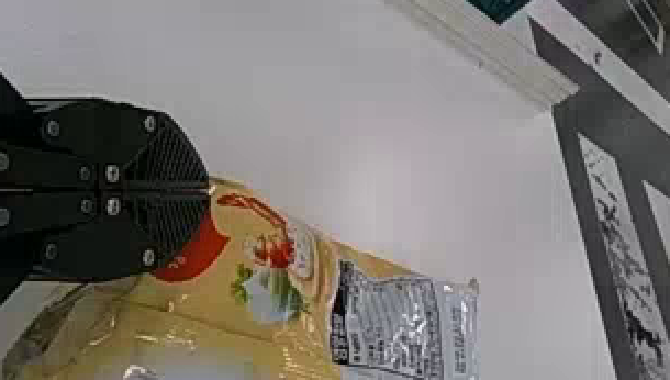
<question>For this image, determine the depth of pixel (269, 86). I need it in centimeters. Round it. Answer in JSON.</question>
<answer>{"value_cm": 34}</answer>
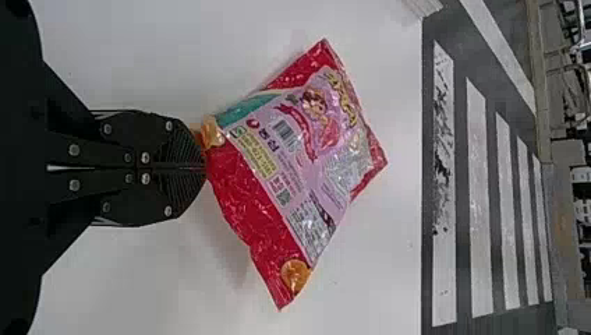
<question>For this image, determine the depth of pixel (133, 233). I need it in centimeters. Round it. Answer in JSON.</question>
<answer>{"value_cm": 23}</answer>
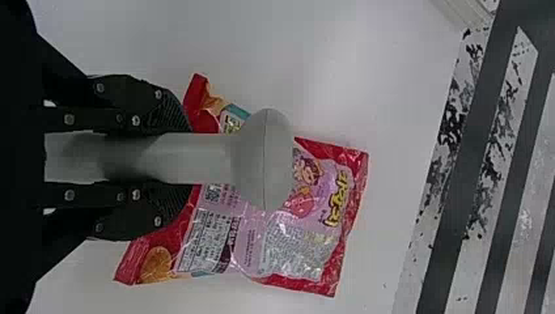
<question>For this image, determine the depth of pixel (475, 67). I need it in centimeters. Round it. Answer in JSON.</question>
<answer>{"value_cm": 187}</answer>
